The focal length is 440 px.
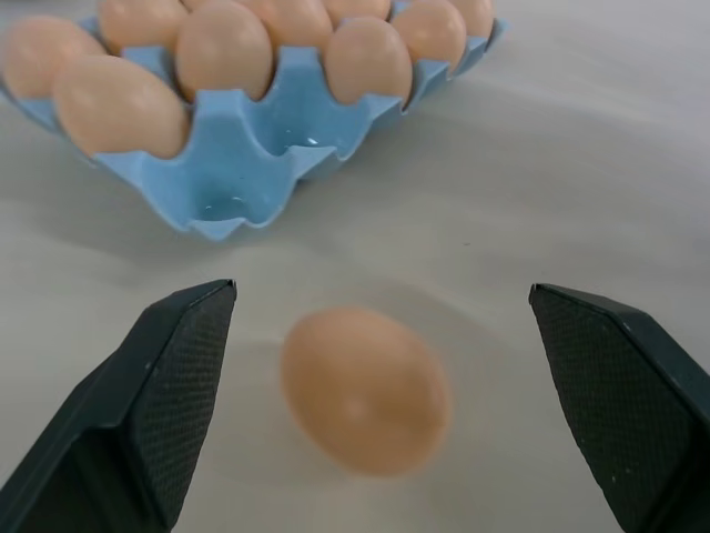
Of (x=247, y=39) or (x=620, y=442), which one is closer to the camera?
(x=620, y=442)

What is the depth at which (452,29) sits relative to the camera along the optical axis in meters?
0.21

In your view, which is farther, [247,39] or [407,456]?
[247,39]

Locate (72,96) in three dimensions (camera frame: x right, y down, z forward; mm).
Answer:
(-98, -60, 152)

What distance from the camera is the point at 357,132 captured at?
0.601 ft

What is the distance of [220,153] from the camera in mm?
173

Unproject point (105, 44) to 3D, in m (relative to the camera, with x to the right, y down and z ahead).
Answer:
(-0.104, -0.094, 0.183)

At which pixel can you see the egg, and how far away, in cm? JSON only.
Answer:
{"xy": [365, 389], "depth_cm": 10.9}

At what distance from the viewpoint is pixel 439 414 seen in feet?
0.36

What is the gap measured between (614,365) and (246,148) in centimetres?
14.6

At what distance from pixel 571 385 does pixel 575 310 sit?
0.01 m

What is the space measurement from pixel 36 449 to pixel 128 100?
138 millimetres

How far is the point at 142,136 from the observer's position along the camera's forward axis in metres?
0.16

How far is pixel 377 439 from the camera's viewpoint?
0.11 metres

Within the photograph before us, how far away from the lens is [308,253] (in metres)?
0.17

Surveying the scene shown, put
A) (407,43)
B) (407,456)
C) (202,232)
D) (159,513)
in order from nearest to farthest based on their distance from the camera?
(159,513), (407,456), (202,232), (407,43)

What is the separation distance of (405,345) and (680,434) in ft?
0.22

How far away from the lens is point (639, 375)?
6.6 cm
